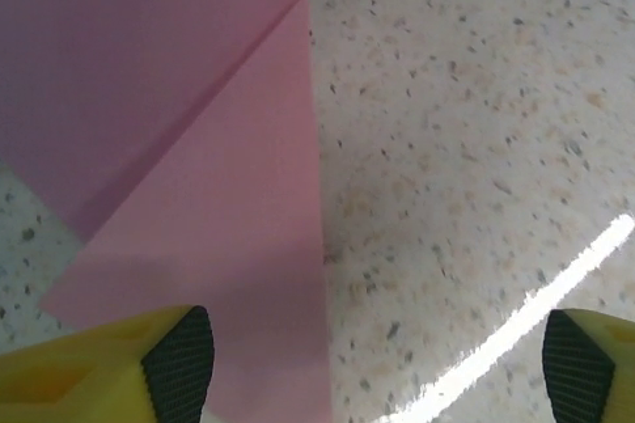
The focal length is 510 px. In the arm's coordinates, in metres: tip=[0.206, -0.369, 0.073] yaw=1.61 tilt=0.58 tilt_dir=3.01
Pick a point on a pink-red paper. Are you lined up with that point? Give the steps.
Pink-red paper: at (130, 55)
Spot straight below the gripper: (356, 279)
Gap right in the picture ≈ -0.068 m
Gap up in the picture ≈ 0.067 m
Picture right, in the arm's axes = (cos(yaw), sin(yaw)) = (cos(1.61), sin(1.61)) = (-0.039, 0.999)
Picture up, in the arm's axes = (-sin(yaw), cos(yaw)) = (-0.999, -0.039)
Move = gap right * picture right + gap up * picture up = -0.068 * (-0.039, 0.999) + 0.067 * (-0.999, -0.039) = (-0.064, -0.071) m
Goal = tip + move = (0.206, -0.369) + (-0.064, -0.071) = (0.142, -0.440) m
Distance to move = sqrt((-0.064)^2 + (-0.071)^2) = 0.096 m
Lined up (within 0.02 m)? 0.096 >= 0.02, so no
